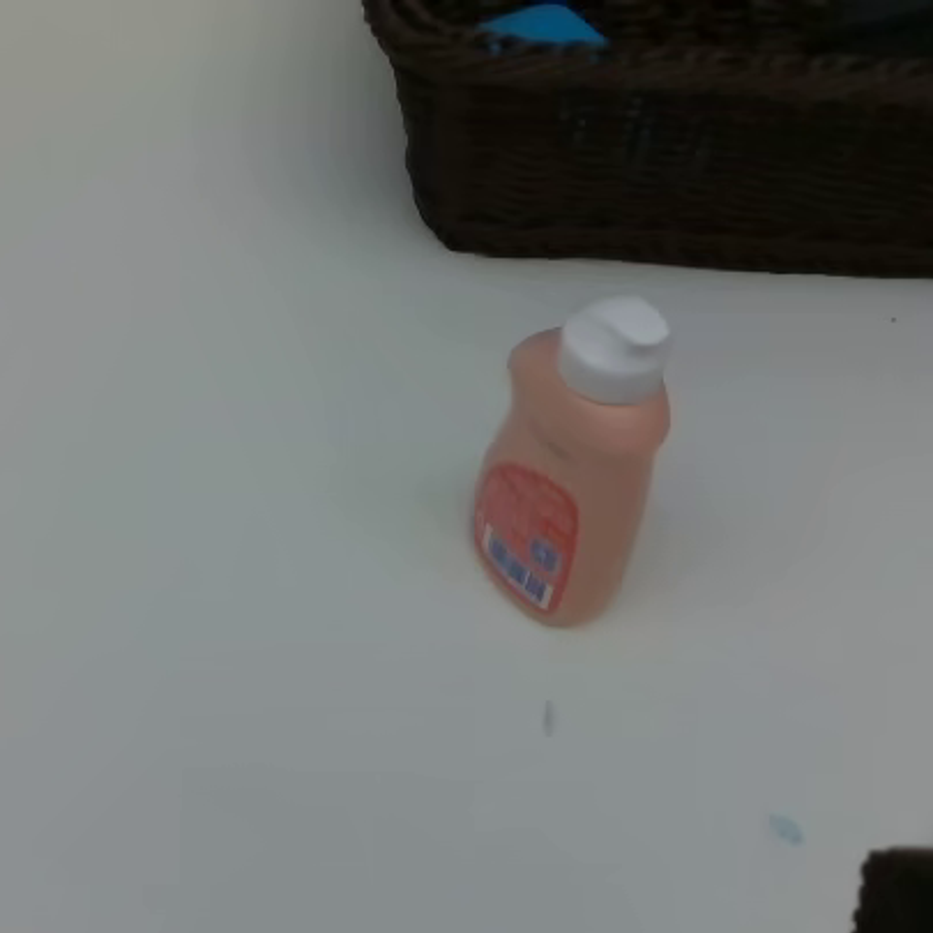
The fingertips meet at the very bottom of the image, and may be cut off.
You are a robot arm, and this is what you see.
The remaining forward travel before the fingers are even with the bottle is 25.4 centimetres.
